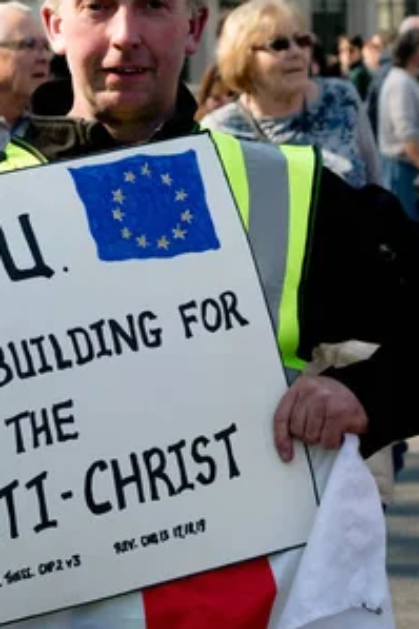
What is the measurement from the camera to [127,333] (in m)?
3.22

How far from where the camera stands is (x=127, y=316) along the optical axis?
3.22 m

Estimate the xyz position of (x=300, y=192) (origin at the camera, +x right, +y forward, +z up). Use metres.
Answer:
(0.13, 3.36, 0.17)

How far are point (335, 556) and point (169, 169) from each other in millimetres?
564

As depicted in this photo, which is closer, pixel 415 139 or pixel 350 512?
pixel 350 512

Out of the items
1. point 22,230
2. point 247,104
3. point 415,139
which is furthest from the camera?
point 415,139

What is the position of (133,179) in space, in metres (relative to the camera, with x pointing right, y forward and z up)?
(-0.10, 3.26, 0.18)

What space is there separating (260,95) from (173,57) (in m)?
3.92

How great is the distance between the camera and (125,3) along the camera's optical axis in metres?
3.45

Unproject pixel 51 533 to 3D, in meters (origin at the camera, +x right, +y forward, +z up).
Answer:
(-0.20, 3.14, -0.28)

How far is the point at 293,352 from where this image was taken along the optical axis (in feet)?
11.0

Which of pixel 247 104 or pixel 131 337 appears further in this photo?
pixel 247 104

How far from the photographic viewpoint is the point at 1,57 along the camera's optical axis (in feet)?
25.4

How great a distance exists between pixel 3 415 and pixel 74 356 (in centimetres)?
13

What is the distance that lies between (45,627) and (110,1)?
3.00 ft

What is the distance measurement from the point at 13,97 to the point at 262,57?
91 cm

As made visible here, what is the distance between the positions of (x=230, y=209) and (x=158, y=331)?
20cm

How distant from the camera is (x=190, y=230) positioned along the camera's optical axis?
129 inches

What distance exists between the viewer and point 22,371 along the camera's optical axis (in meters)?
3.16

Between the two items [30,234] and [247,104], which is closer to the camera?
[30,234]

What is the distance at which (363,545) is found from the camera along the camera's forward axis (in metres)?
3.25

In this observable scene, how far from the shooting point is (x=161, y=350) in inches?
127

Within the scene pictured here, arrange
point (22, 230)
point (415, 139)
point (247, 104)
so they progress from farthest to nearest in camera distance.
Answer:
point (415, 139) > point (247, 104) > point (22, 230)
